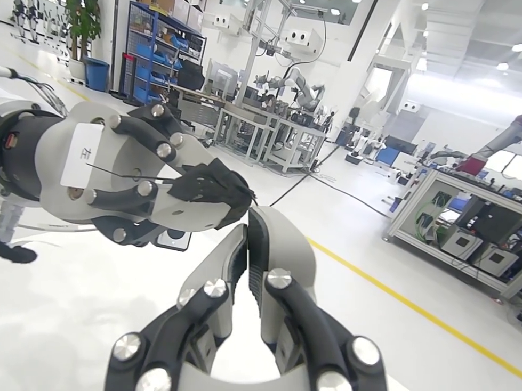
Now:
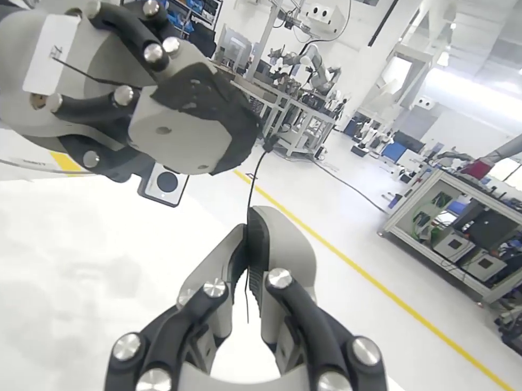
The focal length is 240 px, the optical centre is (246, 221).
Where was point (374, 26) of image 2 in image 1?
[351, 42]
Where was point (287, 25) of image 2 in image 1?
[269, 53]
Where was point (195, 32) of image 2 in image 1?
[184, 68]
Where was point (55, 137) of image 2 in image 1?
[89, 219]
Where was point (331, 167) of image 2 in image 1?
[327, 178]
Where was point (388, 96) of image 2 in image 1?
[374, 104]
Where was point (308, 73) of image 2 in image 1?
[294, 93]
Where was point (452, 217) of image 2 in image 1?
[456, 214]
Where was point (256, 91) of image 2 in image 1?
[246, 115]
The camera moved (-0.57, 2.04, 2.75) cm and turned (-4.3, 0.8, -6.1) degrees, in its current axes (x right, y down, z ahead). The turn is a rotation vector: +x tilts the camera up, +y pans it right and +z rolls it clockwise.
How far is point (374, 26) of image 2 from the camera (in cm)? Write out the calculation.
Same point in image 1: (351, 42)
Lens distortion: small
Corrected for the turn = (351, 42) rotated by (4.3, -0.8, 6.1) degrees = (374, 27)
Disparity in y = 27 - 26 = 1 px, too small to triangulate
Depth ≈ 486.9 cm
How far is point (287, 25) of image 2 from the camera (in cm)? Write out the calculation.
Same point in image 1: (269, 53)
Lens distortion: small
Corrected for the turn = (269, 53) rotated by (4.3, -0.8, 6.1) degrees = (287, 29)
Disparity in y = 29 - 25 = 4 px, too small to triangulate
Depth ≈ 377.9 cm
